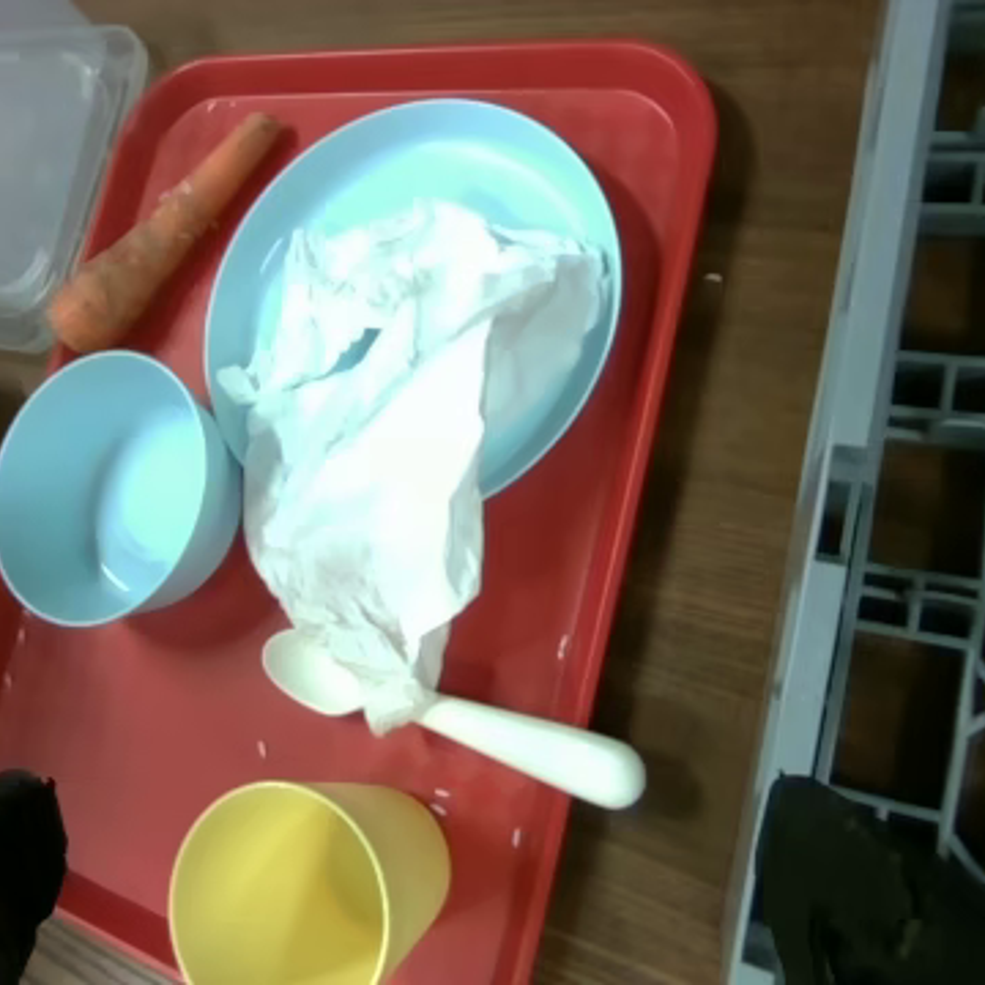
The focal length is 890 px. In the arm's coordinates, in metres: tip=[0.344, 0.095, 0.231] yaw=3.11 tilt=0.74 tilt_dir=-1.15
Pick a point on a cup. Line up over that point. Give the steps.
Cup: at (313, 860)
Spot straight below the gripper: (657, 730)
Offset right in the image ~ -0.124 m
Offset up in the image ~ -0.050 m
Image right, in the arm's axes = (cos(yaw), sin(yaw)) = (cos(3.11), sin(3.11)) = (-1.000, 0.032)
Image up, in the arm's axes = (-sin(yaw), cos(yaw)) = (-0.032, -1.000)
Move = offset right * image right + offset up * image up = -0.124 * (-1.000, 0.032) + (-0.050) * (-0.032, -1.000) = (0.126, 0.046) m
New position = tip + move = (0.344, 0.095) + (0.126, 0.046) = (0.470, 0.141) m
Length of the move = sqrt(0.126**2 + 0.046**2) = 0.134 m
Lined up to begin with (within 0.02 m)? 0.134 >= 0.02, so no
